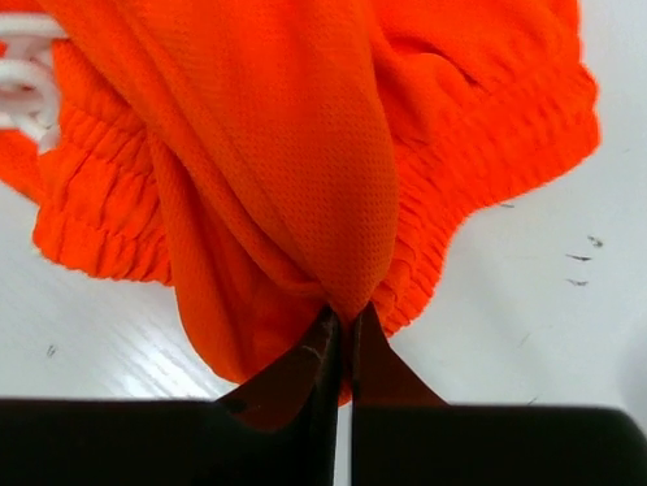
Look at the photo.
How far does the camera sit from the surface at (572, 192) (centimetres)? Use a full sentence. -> The depth of the surface at (572, 192) is 23.3cm.
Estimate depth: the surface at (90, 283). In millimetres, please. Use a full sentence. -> The surface at (90, 283) appears at a camera distance of 196mm.
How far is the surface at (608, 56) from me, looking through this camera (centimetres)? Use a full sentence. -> The depth of the surface at (608, 56) is 21.2cm.
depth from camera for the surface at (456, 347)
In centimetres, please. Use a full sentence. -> The surface at (456, 347) appears at a camera distance of 24.8cm.
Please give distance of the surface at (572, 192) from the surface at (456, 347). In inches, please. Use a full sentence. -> Measured in 3D, the distance from the surface at (572, 192) to the surface at (456, 347) is 3.7in.
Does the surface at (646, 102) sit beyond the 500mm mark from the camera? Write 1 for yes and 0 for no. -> 0
